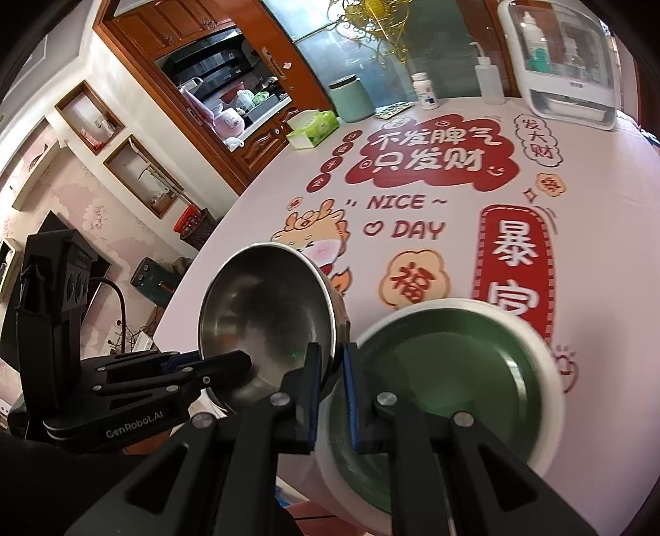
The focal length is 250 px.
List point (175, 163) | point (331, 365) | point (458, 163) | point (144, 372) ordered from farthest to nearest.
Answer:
point (175, 163)
point (458, 163)
point (144, 372)
point (331, 365)

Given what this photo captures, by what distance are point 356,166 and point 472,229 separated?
0.295m

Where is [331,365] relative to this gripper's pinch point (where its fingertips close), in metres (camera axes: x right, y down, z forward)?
(-0.001, 0.004, -0.010)

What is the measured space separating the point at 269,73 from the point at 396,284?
93.10 inches

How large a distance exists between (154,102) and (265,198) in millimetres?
1196

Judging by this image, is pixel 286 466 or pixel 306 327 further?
pixel 286 466

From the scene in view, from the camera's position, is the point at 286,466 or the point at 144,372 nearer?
the point at 144,372

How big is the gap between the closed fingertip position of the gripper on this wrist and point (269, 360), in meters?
0.067

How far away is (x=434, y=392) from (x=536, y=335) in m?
0.105

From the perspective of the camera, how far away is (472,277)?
0.244 metres

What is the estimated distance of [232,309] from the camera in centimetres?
17.6

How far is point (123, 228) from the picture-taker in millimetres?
1252

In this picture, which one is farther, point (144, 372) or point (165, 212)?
point (165, 212)

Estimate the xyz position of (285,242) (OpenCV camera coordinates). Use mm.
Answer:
(-81, -74, 437)

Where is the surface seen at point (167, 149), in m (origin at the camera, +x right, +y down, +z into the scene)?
(-1.104, -0.913, 1.254)

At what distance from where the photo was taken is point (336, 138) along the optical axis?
620 mm

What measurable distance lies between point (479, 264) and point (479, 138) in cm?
30.5

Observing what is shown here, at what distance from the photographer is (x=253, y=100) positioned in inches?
55.92

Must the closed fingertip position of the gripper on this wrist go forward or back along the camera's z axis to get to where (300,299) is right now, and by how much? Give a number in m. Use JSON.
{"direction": "forward", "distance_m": 0.045}

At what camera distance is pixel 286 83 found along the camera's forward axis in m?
0.695

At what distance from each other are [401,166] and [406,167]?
11 millimetres

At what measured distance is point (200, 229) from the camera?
138.9 cm

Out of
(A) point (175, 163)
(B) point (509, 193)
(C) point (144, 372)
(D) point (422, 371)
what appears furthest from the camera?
(A) point (175, 163)

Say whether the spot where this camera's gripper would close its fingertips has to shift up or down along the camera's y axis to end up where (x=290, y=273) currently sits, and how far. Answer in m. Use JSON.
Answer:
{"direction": "up", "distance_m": 0.044}

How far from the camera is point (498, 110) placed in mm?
386

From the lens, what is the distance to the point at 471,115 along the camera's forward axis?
41.5 centimetres

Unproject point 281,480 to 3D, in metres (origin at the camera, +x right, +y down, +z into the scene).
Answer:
(-0.055, 0.215, 0.211)
